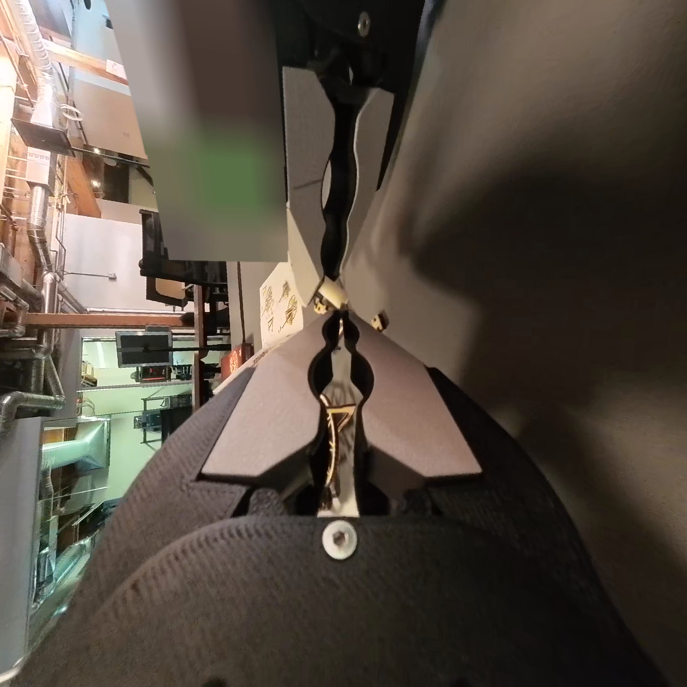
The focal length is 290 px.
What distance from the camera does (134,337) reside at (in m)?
1.871

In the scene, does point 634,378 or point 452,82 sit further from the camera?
point 452,82

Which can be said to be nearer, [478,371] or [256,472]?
[256,472]

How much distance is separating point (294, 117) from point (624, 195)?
0.099 m

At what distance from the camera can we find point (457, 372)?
4.81 inches

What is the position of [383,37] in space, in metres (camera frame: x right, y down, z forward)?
(0.014, -0.111, 0.105)

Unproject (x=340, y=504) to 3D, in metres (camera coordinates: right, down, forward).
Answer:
(-0.002, 0.120, 0.215)

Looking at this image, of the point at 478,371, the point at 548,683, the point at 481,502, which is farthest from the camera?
the point at 478,371

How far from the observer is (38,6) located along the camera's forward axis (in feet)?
14.244

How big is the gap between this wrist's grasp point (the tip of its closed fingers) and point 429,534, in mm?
113

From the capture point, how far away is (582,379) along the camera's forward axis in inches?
3.30

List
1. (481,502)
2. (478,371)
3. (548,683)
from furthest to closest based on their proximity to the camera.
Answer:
(478,371) > (481,502) > (548,683)

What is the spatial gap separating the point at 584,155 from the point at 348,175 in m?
0.089

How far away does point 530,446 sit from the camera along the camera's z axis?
0.096 m

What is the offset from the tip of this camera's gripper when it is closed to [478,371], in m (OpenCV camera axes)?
(0.053, 0.026, -0.039)

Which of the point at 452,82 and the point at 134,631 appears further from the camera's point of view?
the point at 452,82

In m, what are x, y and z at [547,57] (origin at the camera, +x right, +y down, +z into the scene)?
(0.064, -0.089, 0.090)

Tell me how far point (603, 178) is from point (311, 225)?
9.7 cm

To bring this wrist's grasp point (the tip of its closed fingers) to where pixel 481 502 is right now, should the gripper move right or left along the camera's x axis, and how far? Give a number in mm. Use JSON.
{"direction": "right", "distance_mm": 28}

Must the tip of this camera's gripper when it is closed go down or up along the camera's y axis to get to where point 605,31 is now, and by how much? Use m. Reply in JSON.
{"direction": "up", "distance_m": 0.069}

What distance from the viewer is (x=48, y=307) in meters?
4.240

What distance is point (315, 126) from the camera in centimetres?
10.4

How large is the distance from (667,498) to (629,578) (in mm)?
25

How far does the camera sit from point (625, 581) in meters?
0.076

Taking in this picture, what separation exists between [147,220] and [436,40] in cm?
222.2

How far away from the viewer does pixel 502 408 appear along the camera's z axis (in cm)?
10.5

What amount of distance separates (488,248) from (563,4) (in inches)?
2.75
